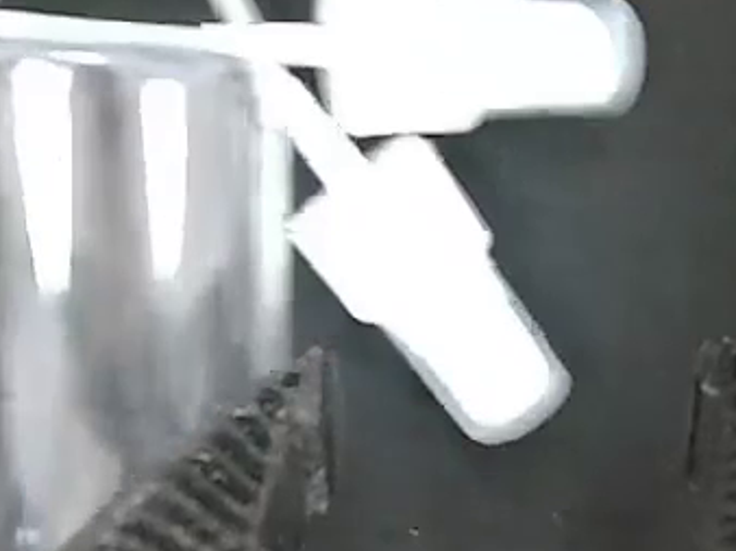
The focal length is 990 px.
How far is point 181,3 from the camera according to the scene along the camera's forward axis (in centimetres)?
15.1

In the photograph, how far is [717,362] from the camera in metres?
0.12

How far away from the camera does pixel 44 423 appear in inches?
5.87

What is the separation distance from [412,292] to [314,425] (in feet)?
0.11

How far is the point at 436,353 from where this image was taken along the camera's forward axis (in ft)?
0.50

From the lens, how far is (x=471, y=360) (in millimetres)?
152

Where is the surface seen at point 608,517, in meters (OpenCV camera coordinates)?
(0.043, 0.043, 0.175)

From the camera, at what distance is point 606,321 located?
6.66 inches

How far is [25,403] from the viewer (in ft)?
0.49

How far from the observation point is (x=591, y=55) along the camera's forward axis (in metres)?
0.15

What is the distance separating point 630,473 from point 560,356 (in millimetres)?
26

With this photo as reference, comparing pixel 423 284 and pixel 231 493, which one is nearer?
pixel 231 493

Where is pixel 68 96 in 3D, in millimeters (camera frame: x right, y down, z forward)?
(-42, -25, 142)

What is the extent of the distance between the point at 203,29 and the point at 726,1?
0.286ft

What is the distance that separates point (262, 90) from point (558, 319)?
6.3cm

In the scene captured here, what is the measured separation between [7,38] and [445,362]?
79 millimetres

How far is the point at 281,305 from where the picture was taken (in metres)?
0.16

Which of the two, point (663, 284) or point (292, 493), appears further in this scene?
point (663, 284)

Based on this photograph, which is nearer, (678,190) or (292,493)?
(292,493)

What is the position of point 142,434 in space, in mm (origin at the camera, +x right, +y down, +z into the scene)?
(-34, 24, 152)

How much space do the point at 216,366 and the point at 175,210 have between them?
25mm
